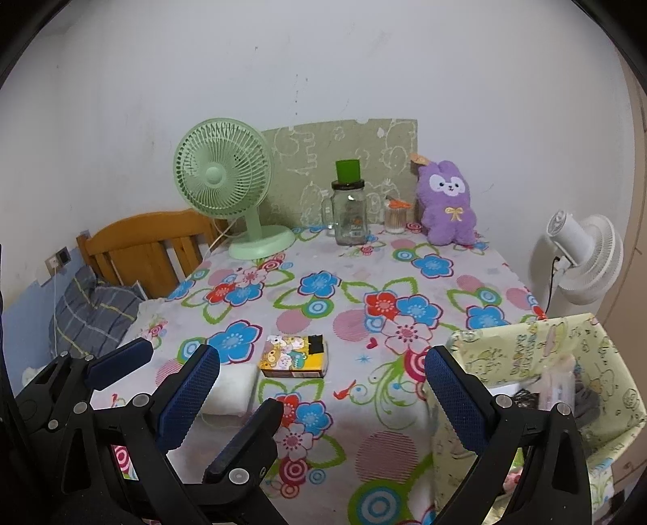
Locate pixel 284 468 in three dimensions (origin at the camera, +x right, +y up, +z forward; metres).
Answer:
(-0.034, -0.177, 0.178)

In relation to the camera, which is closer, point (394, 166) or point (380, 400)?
point (380, 400)

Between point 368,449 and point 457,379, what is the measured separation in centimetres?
16.1

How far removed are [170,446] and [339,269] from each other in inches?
16.64

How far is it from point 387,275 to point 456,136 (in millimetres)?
427

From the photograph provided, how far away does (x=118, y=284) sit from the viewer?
35.81 inches

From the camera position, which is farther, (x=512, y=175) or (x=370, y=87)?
(x=512, y=175)

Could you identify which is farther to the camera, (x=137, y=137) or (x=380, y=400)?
(x=137, y=137)

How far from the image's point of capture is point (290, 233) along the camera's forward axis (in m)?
0.609

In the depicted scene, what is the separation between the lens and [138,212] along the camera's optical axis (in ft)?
2.368

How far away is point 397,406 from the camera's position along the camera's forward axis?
0.728ft

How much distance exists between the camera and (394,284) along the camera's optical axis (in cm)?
40.5

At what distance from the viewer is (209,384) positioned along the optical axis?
0.311 ft

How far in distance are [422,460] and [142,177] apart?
1002 mm

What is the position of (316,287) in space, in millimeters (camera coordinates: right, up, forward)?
(-8, -18, 427)

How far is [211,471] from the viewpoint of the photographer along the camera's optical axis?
0.062 metres

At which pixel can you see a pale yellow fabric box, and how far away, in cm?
(525, 351), 16.5 cm

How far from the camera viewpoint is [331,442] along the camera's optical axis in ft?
0.650
